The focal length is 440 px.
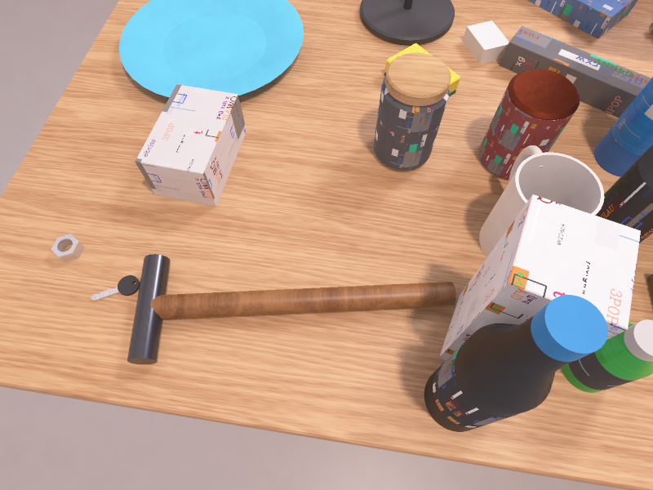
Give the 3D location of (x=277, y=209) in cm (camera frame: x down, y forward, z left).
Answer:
(-4.2, 52.1, 5.9)

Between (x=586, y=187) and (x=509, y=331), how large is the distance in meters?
0.23

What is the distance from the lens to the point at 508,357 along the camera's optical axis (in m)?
0.26

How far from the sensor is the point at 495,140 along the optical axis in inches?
19.96

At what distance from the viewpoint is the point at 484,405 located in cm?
29.3

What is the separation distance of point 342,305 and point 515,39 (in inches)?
17.81

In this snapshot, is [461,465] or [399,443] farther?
[461,465]

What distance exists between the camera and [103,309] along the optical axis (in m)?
0.46

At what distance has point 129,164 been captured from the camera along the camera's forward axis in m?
0.55

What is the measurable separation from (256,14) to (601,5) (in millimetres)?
516

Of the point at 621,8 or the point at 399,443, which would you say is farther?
the point at 621,8

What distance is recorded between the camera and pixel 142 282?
0.45m

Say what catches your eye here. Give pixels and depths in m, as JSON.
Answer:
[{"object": "key", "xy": [122, 288], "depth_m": 0.470}, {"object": "box", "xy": [549, 269], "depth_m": 0.273}, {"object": "bottle", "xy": [615, 360], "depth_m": 0.360}, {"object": "hammer", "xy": [260, 303], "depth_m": 0.439}]

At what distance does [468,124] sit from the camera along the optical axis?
0.58 metres

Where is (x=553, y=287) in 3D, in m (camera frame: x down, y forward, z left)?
(0.026, 0.267, -0.139)

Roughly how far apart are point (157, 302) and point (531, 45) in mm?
582

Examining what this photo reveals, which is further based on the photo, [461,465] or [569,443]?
[461,465]

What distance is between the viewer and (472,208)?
0.52 metres
